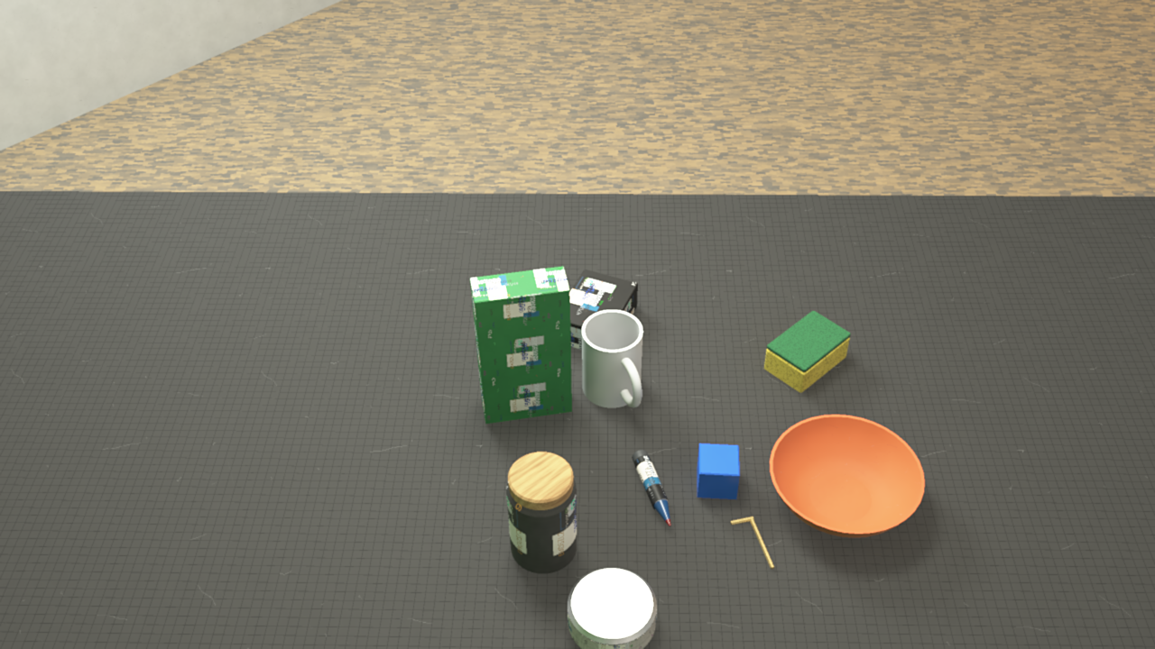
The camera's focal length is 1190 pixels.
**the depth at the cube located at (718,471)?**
4.0 ft.

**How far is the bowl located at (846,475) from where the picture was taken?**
4.2 ft.

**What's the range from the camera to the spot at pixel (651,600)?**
3.7 ft.

